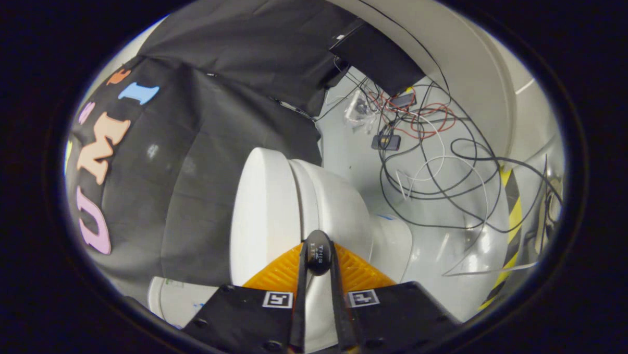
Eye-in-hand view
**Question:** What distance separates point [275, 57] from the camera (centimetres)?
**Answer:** About 72.8 cm from the camera.

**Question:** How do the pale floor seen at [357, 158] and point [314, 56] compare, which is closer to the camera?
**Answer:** The pale floor seen at [357, 158] is closer to the camera.

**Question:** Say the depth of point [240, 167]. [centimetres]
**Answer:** Roughly 74.7 cm from the viewpoint.

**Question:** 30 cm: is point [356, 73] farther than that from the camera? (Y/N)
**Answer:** Y

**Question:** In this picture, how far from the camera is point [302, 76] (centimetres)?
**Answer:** Roughly 88.4 cm.

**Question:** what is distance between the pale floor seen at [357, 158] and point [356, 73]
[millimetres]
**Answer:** Around 639 mm.

